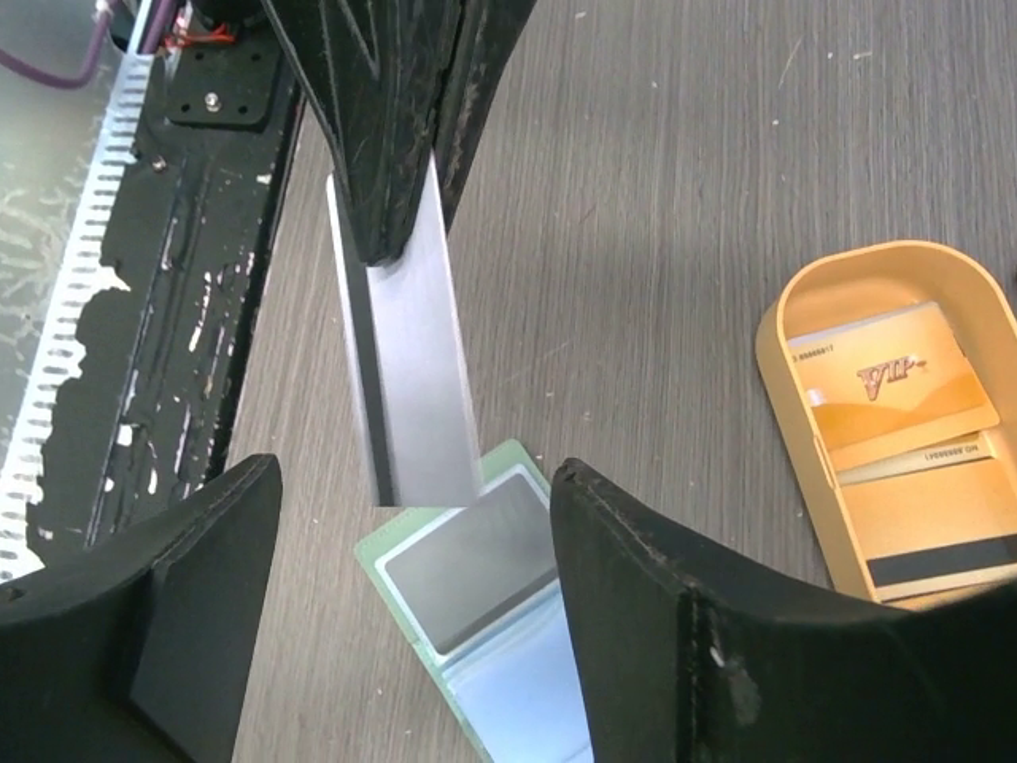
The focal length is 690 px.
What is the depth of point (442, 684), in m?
0.337
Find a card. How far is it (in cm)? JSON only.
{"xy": [893, 388], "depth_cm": 33.4}
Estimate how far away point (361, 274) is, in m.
0.147
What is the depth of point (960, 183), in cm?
37.2
